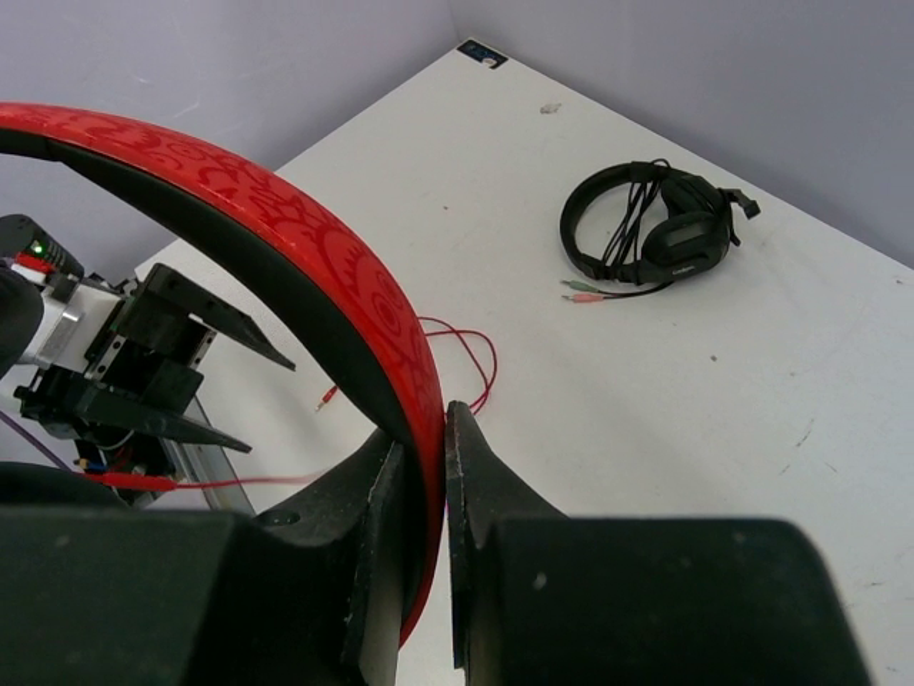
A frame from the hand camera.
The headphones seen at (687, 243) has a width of 19.2 cm.
